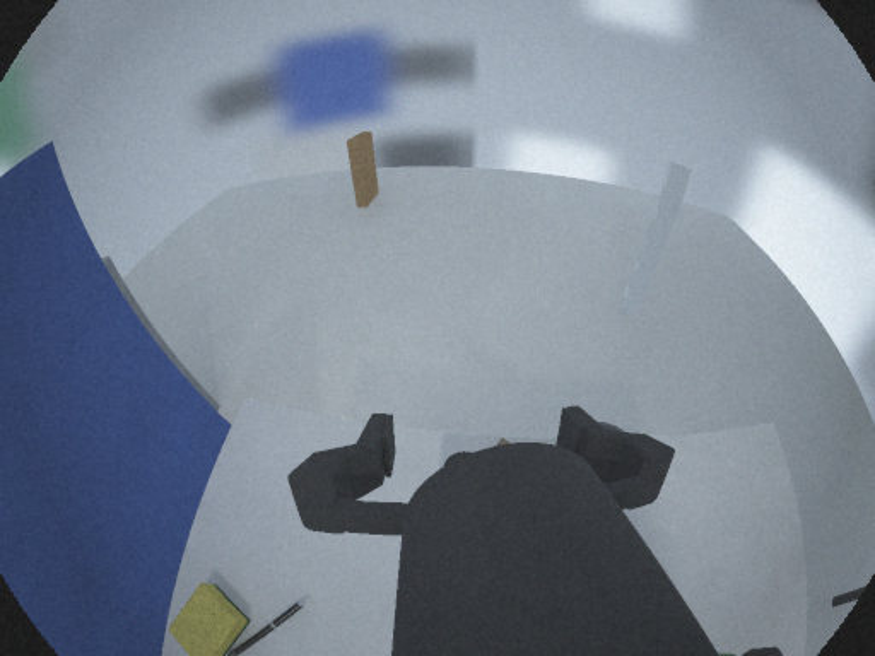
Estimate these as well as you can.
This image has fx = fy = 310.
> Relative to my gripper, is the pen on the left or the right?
left
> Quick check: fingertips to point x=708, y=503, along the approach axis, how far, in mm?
78 mm
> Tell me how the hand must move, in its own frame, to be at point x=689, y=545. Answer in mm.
286 mm to the right, then 232 mm down, then 43 mm forward
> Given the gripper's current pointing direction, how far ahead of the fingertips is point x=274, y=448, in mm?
196 mm
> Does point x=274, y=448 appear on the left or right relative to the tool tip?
left
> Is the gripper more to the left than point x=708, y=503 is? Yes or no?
yes
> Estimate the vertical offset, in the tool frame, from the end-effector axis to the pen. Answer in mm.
273 mm down
